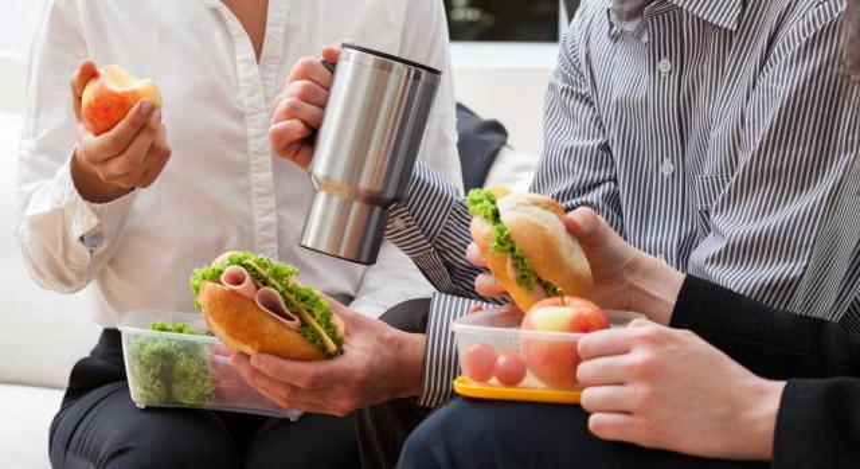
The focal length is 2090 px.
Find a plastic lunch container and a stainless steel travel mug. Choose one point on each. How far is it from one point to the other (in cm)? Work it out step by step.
Plastic lunch container: at (523, 358), depth ~ 167.7 cm
Stainless steel travel mug: at (366, 149), depth ~ 184.2 cm
Gap across the image ~ 21.8 cm
Depth gap = 184.2 - 167.7 = 16.5 cm
Distance = sqrt(gap across the image**2 + depth gap**2) = sqrt(21.8**2 + 16.5**2) = 27.3 cm
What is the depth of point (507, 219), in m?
1.740
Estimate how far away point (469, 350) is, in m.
1.695
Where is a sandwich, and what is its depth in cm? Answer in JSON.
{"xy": [265, 308], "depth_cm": 183.8}
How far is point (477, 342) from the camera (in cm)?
170.4
